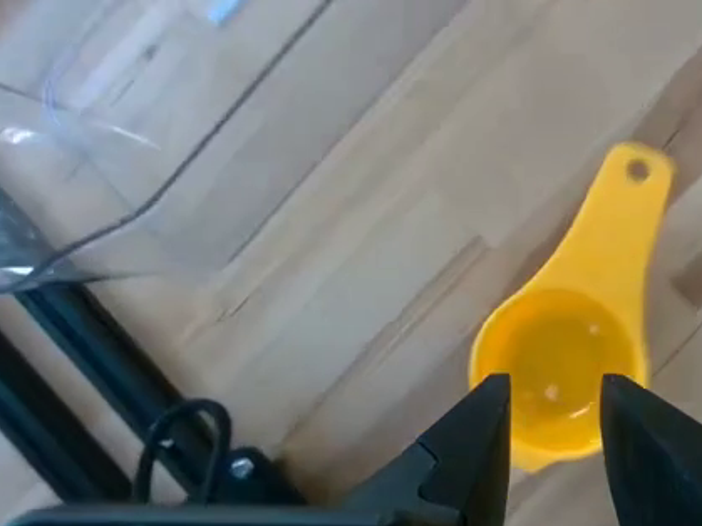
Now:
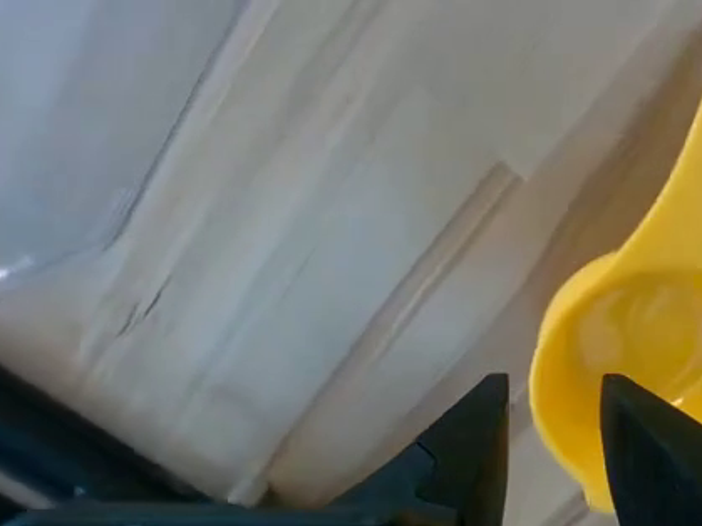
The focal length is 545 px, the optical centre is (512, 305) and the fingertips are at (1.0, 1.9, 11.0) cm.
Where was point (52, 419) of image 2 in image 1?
[152, 376]
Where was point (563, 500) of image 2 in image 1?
[513, 482]
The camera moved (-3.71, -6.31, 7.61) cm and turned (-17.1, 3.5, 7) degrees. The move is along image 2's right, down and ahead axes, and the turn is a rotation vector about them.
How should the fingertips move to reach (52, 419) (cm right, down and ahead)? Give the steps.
Match in image 1: (152, 376)
Lens distortion: small
With the camera's turn undone = (152, 376) rotated by (17.1, -3.5, -7) degrees = (106, 259)
Parallax in y = 259 − 419 = -160 px
Pixels from centre = 259 − 305 = -46 px
Depth = (focal length × move down − pixels from centre × move ahead) ÷ parallax = (545 × (-6.31) − (-46) × 7.61) ÷ (-160) = (-3438.95 − (-350.06)) ÷ (-160) = -3088.89 ÷ (-160) = 19.3 cm
Right of the camera ≈ -16.6 cm
Down from the camera ≈ 4.1 cm
Offset = (right, down, depth) − fingertips = (-16.6, 4.1, 19.3) − (1.0, 1.9, 11.0) = (-17.6, 2.2, 8.3) cm
Between the fingers? no
